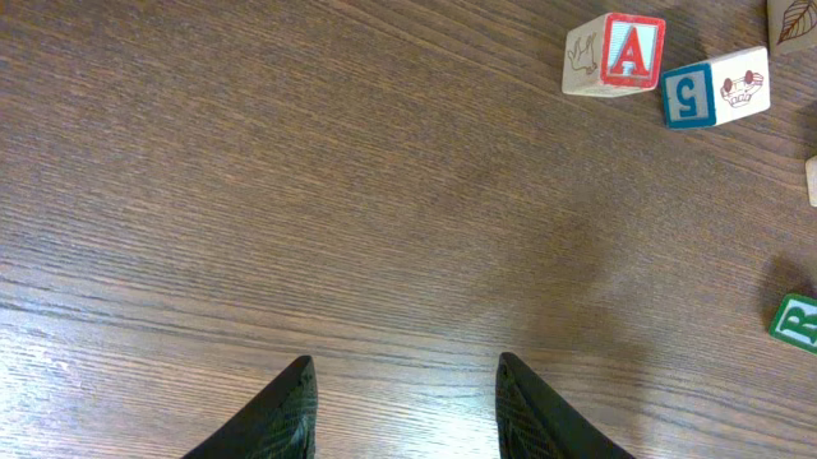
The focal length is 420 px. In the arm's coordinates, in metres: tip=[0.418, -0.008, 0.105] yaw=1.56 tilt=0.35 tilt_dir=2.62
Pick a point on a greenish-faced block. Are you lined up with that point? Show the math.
Greenish-faced block: pixel (793, 329)
Where the gripper would land: (365, 265)
Error right in the picture ≈ 0.261 m
Error up in the picture ≈ -0.048 m
Picture right, in the arm's axes = (cos(yaw), sin(yaw)) = (cos(1.56), sin(1.56)) = (0.011, 1.000)
Picture up, in the arm's axes = (-sin(yaw), cos(yaw)) = (-1.000, 0.011)
Move = error right × picture right + error up × picture up = 0.261 × (0.011, 1.000) + (-0.048) × (-1.000, 0.011) = (0.051, 0.260) m
Goal = tip + move = (0.418, -0.008) + (0.051, 0.260) = (0.469, 0.252) m
Length of the move = √(0.051² + 0.260²) = 0.265 m
Lined up (within 0.02 m)? 0.265 ≥ 0.02, so no
